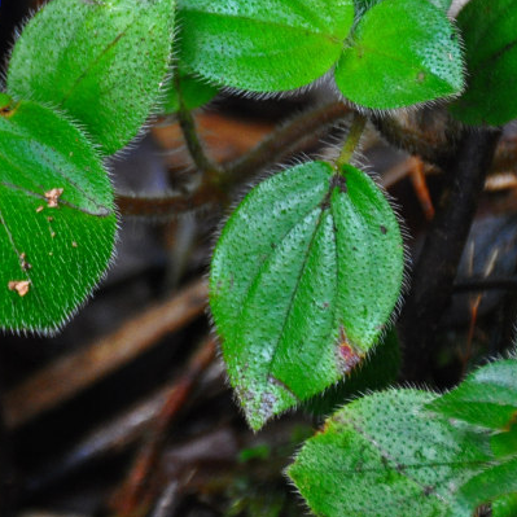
Input: How far off is the green plant stem at [236, 167] from whoever took this picture? Round it.
Output: 18 centimeters or so.
Input: Estimate how far the cluster of leaves at [55, 143] lies from the green plant stem at [236, 167] in the physical scene. Round it.
Output: Around 3 centimeters, point to point.
